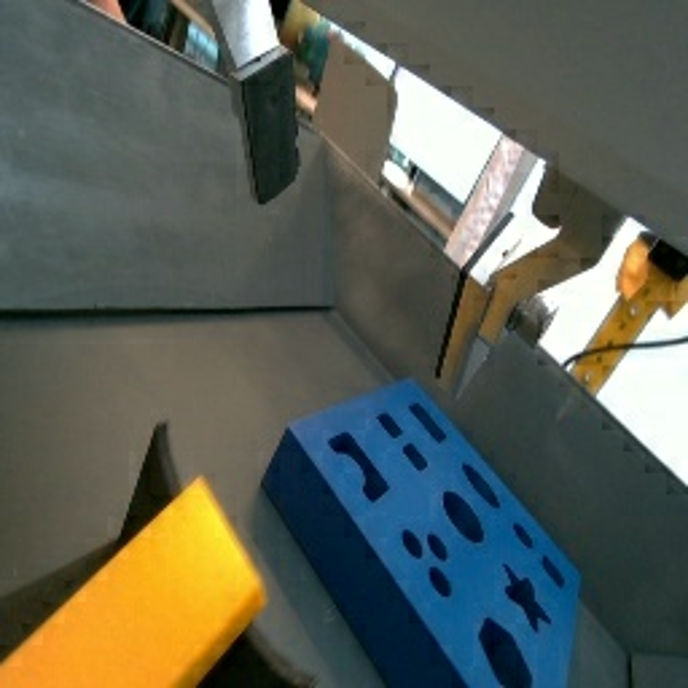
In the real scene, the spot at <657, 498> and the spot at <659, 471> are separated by 2 cm, point to point.
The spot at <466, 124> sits 217 cm from the camera.
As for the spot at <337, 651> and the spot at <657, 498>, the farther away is the spot at <657, 498>.
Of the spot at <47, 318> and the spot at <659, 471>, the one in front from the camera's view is the spot at <47, 318>.
